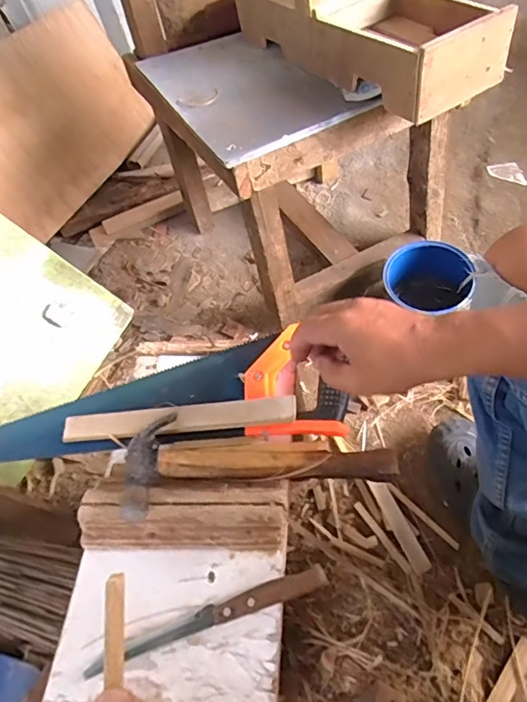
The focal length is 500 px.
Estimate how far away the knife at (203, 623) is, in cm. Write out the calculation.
Edges: (86, 668), (325, 576)
Physical size across the view ≈ 20.7 cm
Apparent size = √((325 - 86)² + (668 - 576)²) = 256 px
Depth = focal length · physical size / apparent size = 500 · 20.7 / 256 = 40.4 cm
